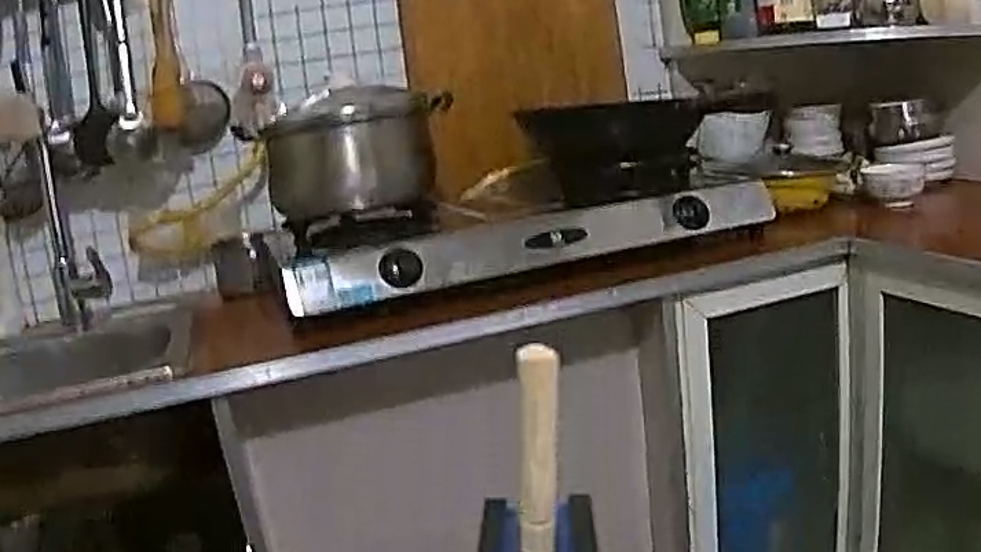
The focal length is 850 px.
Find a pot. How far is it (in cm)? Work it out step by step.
Position in the image: (357, 150)
Endpoints: (267, 165), (429, 139)
Apparent span = sqrt((429 - 267)^2 + (165 - 139)^2) = 164 px
True span ≈ 22.9 cm
Distance from the camera = focal length * true span / apparent span = 850 * 22.9 / 164 = 118.7 cm
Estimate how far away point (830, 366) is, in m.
1.240
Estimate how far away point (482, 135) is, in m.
1.538
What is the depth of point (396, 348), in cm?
96.8
